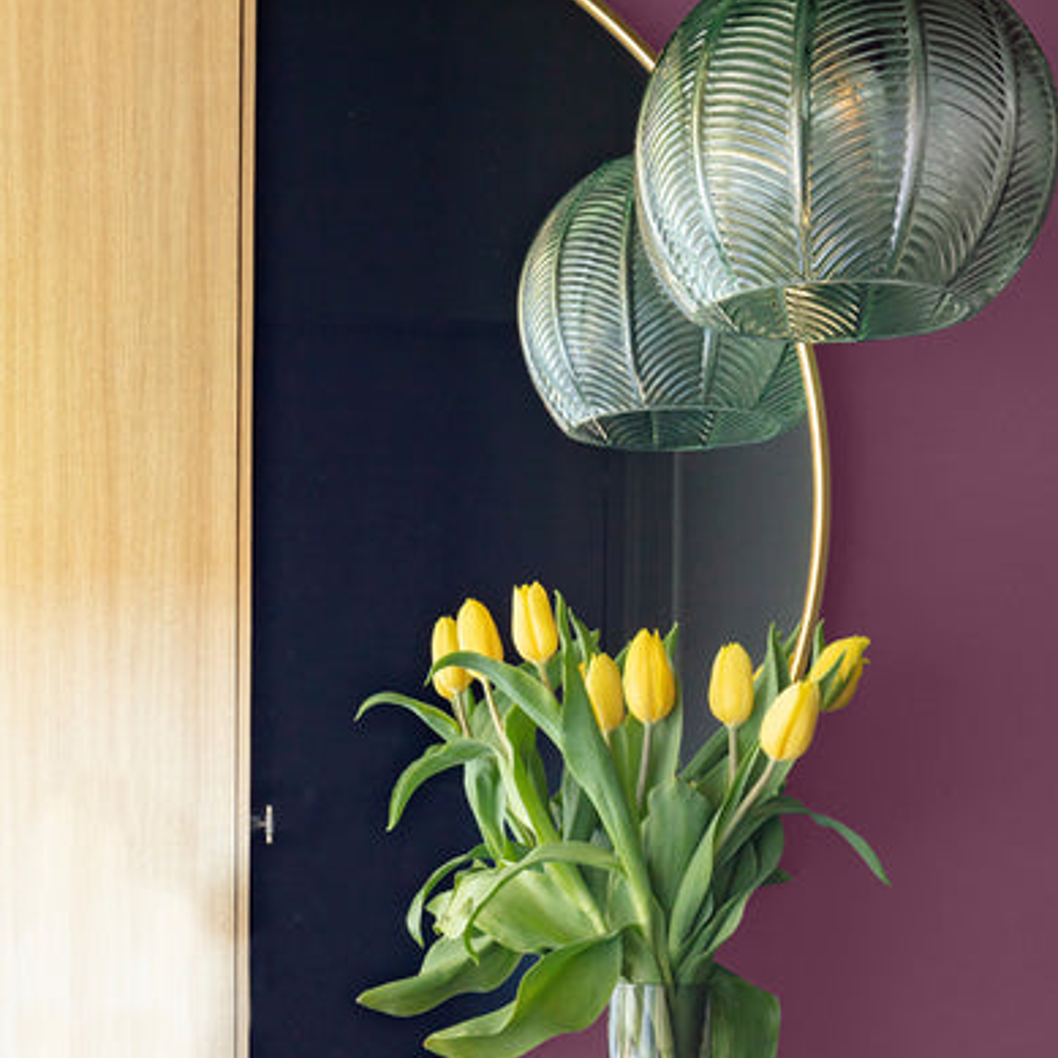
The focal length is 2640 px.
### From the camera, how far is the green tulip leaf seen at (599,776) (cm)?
About 168.5 centimetres from the camera.

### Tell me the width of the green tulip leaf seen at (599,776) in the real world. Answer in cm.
Looks like 2.5 centimetres.

